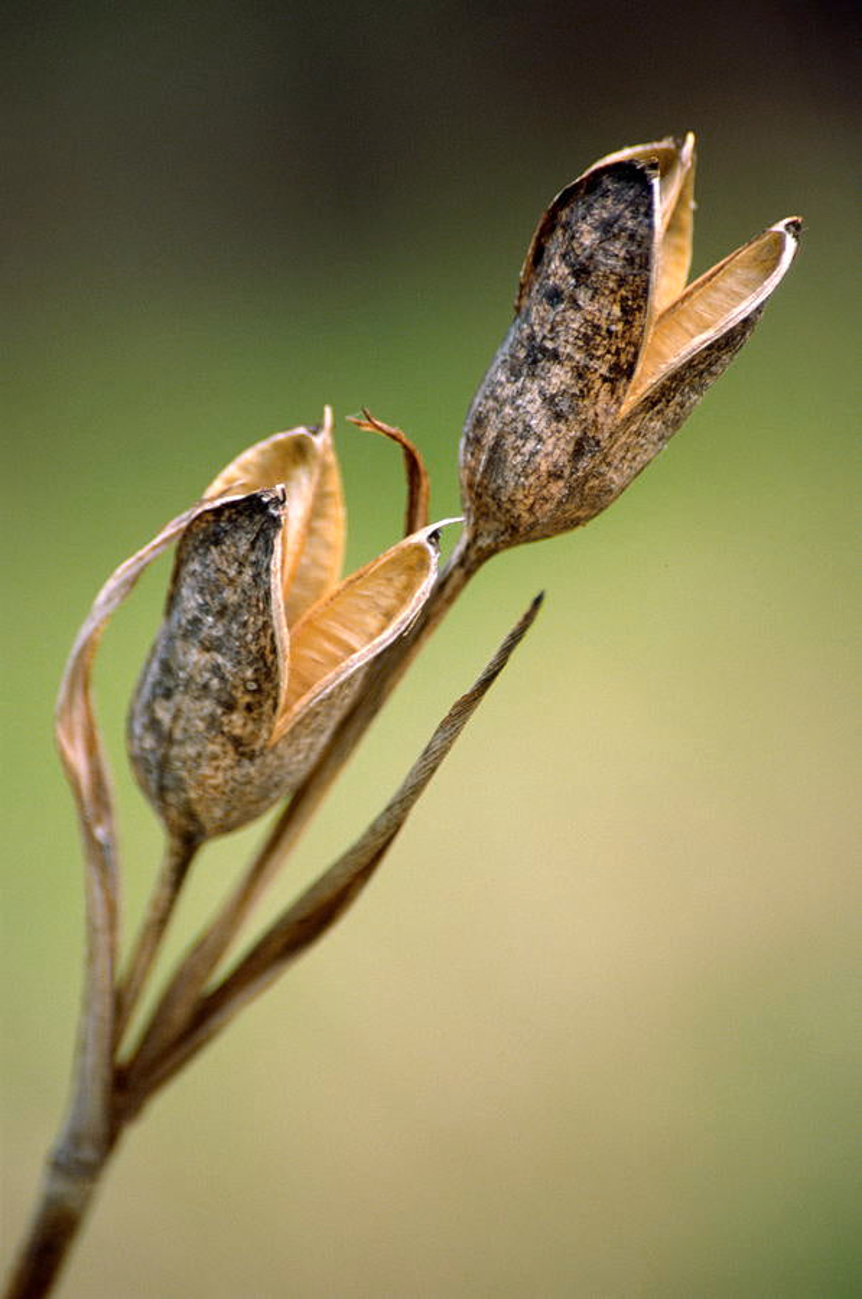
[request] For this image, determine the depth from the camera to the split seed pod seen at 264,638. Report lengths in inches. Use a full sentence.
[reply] Measured from the camera, the split seed pod seen at 264,638 is 6.4 inches away.
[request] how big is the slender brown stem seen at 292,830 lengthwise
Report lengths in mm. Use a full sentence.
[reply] End to end, the slender brown stem seen at 292,830 spans about 62 millimetres.
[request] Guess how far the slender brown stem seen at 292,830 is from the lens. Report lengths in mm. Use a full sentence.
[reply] The distance between the lens and the slender brown stem seen at 292,830 is 178 millimetres.
